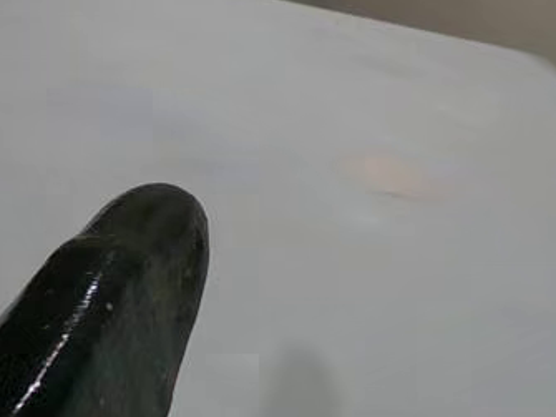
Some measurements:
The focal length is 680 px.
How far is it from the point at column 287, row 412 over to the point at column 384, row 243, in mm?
119 mm
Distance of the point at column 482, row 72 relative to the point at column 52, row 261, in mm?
707 mm
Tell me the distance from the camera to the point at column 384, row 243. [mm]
304 mm
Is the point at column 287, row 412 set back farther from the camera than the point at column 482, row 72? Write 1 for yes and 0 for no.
0
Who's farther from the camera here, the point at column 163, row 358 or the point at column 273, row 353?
The point at column 273, row 353
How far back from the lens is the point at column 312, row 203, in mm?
321 mm
